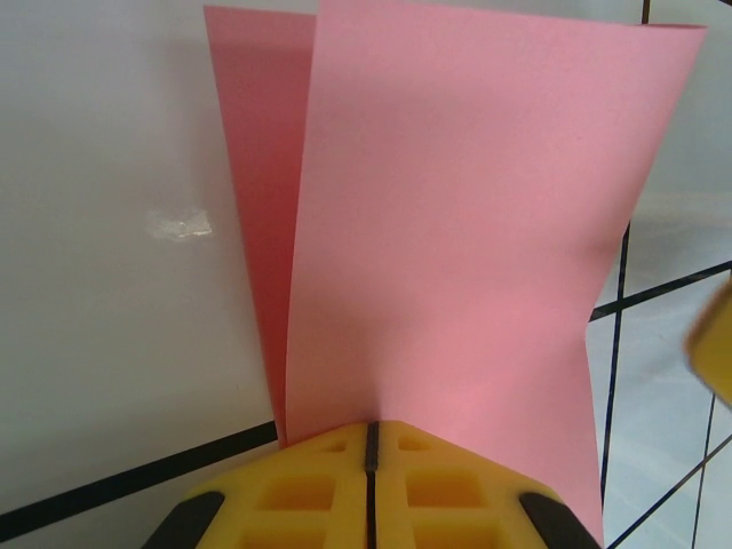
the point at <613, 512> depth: 6.8 inches.
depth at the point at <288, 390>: 3.2 inches.
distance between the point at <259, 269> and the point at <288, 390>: 0.9 inches.
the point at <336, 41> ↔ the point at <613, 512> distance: 7.5 inches.
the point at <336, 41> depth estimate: 3.0 inches.
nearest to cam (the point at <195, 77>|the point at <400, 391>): The point at <195, 77>.
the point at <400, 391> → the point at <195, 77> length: 2.8 inches.
